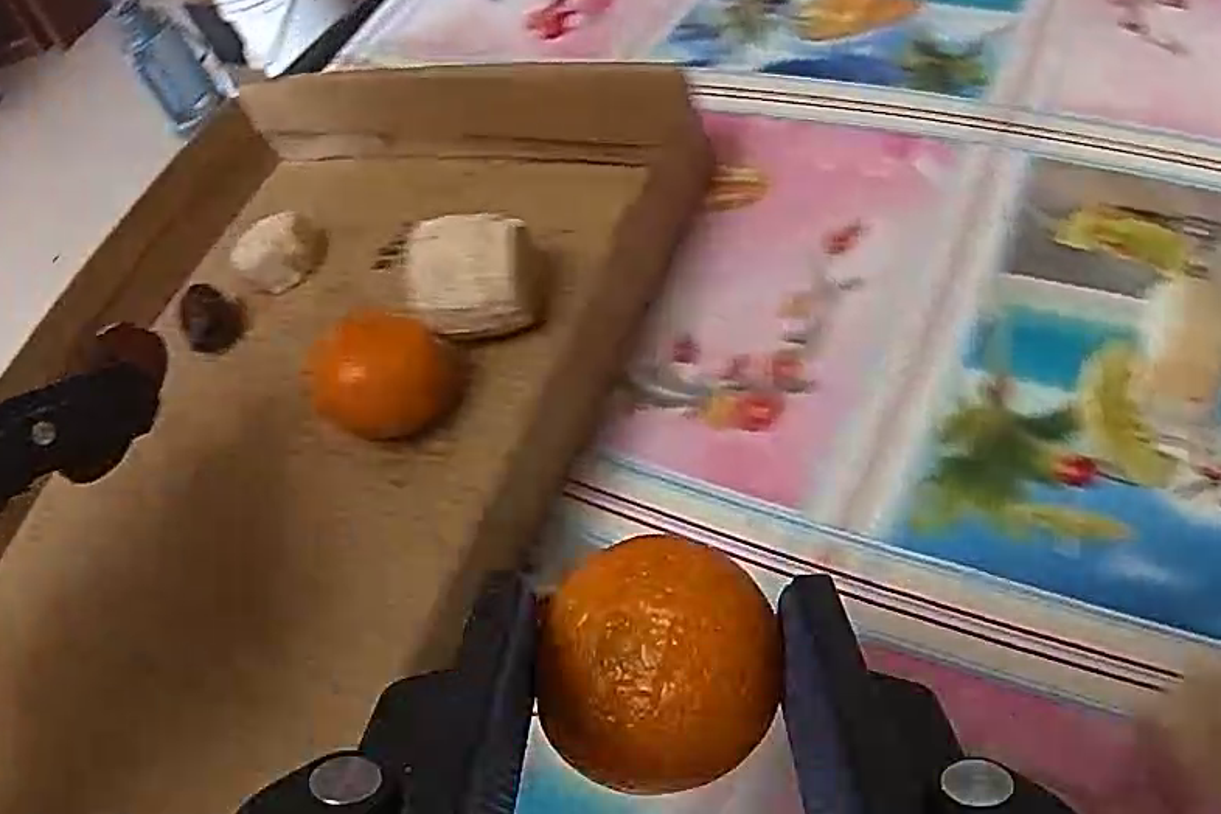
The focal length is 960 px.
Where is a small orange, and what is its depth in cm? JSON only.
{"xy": [381, 375], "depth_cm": 23.4}
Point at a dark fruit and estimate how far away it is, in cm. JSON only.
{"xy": [208, 319], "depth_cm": 29.0}
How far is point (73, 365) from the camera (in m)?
0.299
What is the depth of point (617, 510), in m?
0.224
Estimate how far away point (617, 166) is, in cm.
30.0
